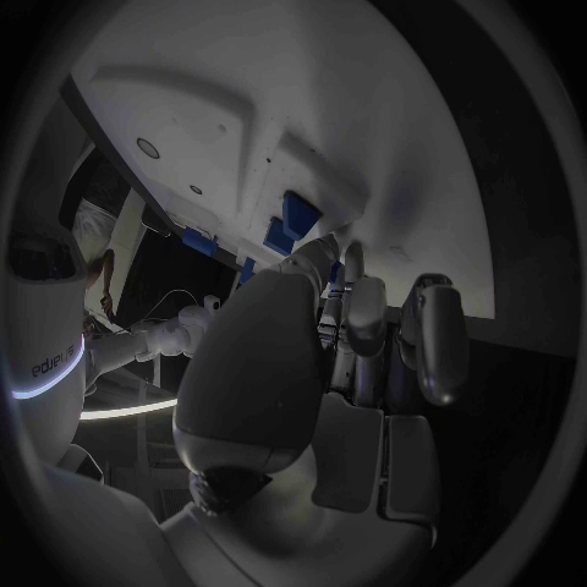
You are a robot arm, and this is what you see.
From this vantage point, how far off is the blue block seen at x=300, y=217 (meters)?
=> 0.088 m
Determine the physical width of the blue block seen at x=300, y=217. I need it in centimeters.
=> 1.8 cm
